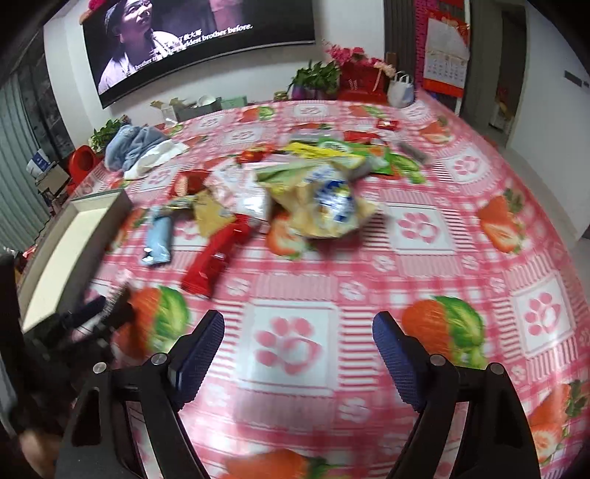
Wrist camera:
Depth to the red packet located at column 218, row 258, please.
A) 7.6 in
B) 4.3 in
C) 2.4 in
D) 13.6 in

A

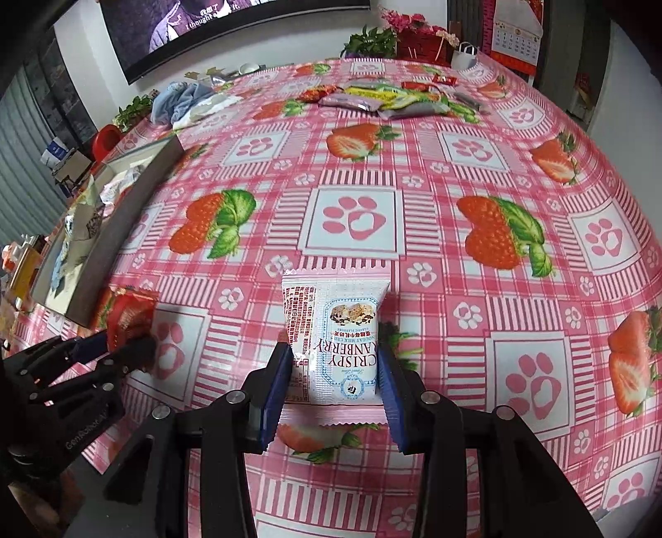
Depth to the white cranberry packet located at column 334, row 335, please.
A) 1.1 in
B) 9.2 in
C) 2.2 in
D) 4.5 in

D

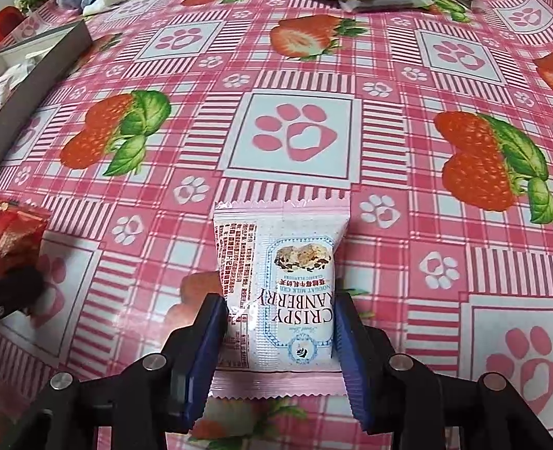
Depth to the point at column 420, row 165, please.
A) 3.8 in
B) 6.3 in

B

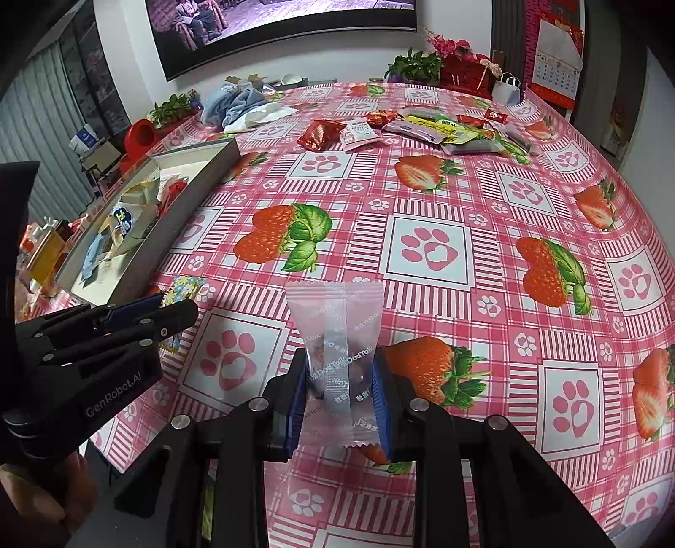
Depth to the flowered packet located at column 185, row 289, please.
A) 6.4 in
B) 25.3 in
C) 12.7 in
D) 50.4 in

A

